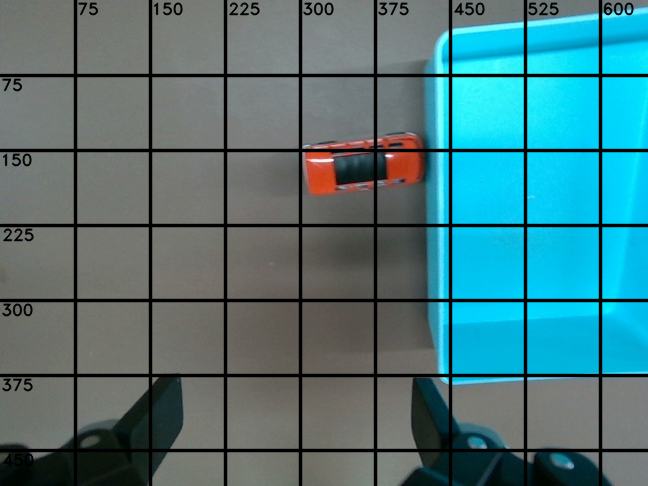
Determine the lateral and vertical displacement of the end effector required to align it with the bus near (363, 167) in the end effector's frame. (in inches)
1.9 inches right; 4.2 inches up
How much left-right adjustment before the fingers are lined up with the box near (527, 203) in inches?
9.2 inches right
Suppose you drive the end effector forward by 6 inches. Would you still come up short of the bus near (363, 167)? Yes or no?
yes
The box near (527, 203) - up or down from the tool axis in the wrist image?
up
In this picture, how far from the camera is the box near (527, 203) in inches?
16.9 inches
